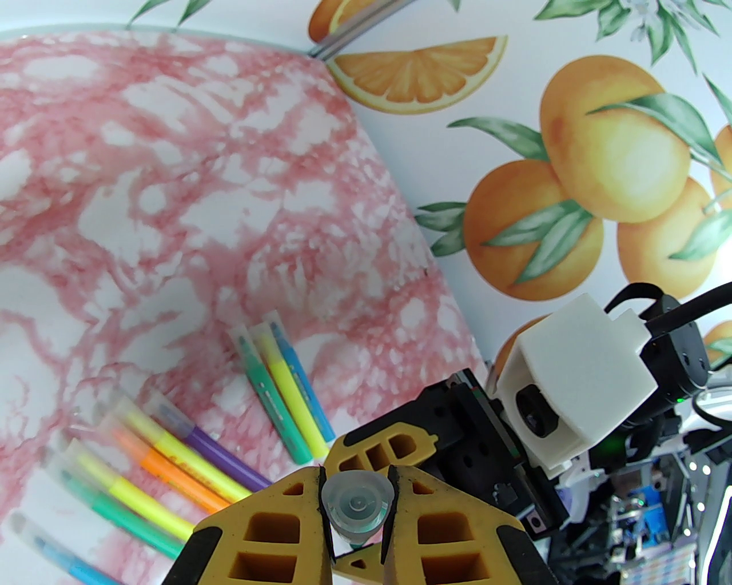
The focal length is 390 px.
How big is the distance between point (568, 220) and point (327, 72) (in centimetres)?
52.1

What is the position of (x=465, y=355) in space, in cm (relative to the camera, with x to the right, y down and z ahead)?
(19.4, 10.8, 66.7)

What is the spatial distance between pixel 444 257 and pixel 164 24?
0.632 m

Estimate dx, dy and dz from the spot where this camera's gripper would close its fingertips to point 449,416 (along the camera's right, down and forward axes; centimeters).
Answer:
(4.7, 0.8, 7.2)

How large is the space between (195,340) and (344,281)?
212 millimetres

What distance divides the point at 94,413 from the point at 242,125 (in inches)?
13.40

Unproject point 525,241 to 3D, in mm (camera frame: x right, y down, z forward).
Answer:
(309, -97, 655)

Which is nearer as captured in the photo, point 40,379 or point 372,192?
point 40,379

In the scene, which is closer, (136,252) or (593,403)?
(593,403)

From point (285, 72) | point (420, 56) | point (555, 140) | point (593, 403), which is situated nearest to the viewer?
point (593, 403)

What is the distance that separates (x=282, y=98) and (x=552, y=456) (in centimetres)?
52.8

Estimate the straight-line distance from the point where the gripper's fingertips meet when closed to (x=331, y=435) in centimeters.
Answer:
25.3

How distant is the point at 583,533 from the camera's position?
98.55 inches

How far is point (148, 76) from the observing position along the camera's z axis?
30.2cm

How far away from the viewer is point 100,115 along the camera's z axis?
0.815 ft

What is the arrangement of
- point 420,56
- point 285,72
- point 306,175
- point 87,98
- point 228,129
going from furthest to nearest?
point 420,56
point 285,72
point 306,175
point 228,129
point 87,98

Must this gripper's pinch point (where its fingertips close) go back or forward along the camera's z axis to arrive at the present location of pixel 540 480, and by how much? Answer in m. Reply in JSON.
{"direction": "forward", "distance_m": 0.048}

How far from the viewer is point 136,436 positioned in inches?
7.92

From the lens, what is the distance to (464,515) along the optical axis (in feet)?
0.221

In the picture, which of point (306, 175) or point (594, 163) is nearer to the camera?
point (306, 175)

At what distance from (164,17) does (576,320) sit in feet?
1.741

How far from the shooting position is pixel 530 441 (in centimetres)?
11.2

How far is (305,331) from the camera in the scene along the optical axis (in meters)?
0.371

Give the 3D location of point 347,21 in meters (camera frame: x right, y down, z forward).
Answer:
(-0.017, -0.516, 0.589)

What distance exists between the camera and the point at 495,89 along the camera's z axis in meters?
0.572

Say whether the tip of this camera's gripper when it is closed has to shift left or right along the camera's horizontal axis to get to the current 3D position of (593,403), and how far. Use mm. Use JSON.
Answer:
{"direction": "right", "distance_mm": 68}

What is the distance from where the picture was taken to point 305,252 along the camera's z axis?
0.414 m
